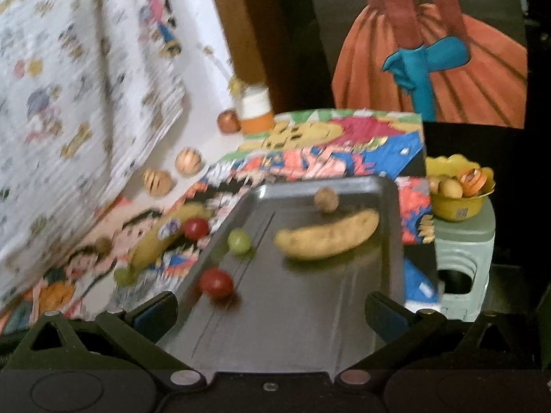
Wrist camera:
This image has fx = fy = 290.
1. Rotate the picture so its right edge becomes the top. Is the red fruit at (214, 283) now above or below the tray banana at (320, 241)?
Below.
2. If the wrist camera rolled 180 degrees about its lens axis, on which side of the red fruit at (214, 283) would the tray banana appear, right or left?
Left.
